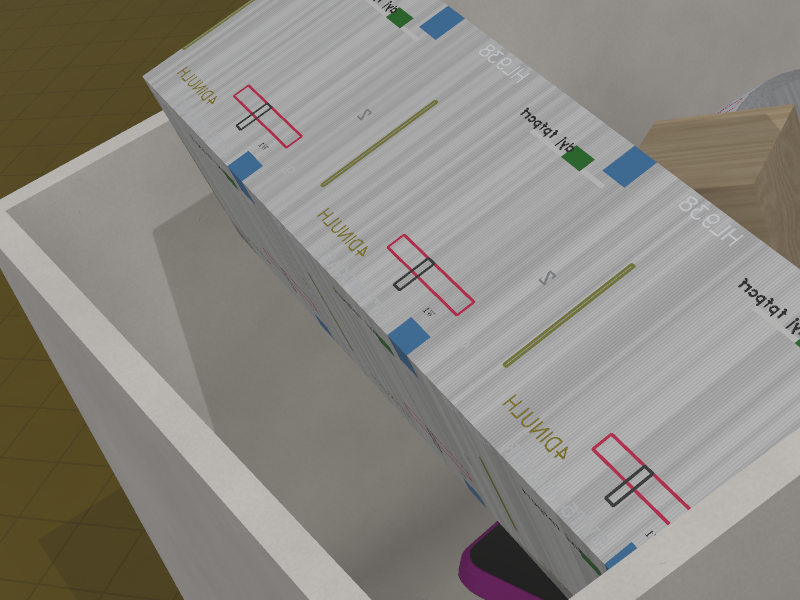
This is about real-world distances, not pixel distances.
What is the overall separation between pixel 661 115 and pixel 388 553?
0.674 feet

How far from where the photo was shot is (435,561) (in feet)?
1.850

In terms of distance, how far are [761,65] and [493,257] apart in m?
0.301

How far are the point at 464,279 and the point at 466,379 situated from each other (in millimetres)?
27

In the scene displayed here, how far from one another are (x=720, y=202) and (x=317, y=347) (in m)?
0.178

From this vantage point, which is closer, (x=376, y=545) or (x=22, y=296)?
(x=22, y=296)

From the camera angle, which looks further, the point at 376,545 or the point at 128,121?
the point at 128,121

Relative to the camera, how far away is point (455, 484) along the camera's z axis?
574 millimetres

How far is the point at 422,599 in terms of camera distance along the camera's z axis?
550 millimetres

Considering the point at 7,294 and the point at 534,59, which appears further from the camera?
the point at 7,294

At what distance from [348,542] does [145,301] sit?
5.75 inches

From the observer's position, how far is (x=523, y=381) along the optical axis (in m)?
0.294

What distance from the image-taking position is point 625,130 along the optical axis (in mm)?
549

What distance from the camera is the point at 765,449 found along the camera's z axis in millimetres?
269

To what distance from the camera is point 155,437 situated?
0.334 meters

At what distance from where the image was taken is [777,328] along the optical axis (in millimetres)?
284

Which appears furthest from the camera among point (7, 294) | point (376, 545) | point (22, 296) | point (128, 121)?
point (128, 121)

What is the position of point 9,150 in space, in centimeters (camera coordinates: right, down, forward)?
(-27.2, -10.4, 98.3)

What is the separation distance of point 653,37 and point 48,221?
24.1cm

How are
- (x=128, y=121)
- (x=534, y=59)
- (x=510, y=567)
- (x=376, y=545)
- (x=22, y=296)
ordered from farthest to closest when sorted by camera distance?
(x=128, y=121) > (x=376, y=545) > (x=534, y=59) > (x=22, y=296) > (x=510, y=567)

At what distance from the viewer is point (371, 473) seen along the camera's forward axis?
21.55 inches

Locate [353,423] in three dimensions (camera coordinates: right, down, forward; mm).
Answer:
(-18, 47, 532)

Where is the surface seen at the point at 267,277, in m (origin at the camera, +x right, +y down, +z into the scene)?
(-0.046, -0.008, 0.486)
